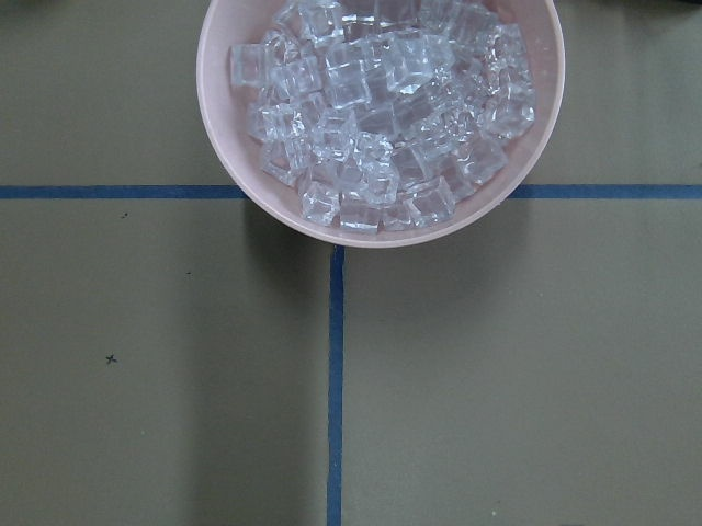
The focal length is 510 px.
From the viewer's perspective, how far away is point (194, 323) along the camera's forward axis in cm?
37.4

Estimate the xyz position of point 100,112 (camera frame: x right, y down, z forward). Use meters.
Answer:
(-0.192, -0.114, 0.386)

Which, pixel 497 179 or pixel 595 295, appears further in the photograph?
pixel 595 295

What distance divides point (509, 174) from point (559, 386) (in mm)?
167

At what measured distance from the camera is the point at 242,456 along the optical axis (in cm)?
36.7

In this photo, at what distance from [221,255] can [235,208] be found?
0.120ft

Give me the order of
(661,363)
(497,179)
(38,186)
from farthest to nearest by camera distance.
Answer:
(38,186) → (661,363) → (497,179)

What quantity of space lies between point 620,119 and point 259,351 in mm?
313

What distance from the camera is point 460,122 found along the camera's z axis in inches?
12.28

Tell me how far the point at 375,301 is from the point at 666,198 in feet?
0.729

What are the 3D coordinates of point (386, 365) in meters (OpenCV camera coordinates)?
(0.025, 0.075, 0.366)

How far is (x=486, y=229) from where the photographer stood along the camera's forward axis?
369mm

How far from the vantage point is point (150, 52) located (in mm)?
387

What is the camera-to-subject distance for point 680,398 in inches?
14.05

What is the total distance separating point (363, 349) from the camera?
36.8 cm

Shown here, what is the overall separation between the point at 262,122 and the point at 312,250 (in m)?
0.099

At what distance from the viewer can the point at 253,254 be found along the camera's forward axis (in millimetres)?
375

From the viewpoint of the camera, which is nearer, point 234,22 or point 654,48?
point 234,22

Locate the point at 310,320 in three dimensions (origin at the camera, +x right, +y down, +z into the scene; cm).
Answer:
(-3.0, 4.3, 37.0)

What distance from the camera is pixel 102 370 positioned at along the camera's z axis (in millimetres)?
375

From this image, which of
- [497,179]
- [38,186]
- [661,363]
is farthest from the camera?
[38,186]

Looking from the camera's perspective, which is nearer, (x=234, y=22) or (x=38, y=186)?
(x=234, y=22)

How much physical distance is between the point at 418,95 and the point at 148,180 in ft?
0.690
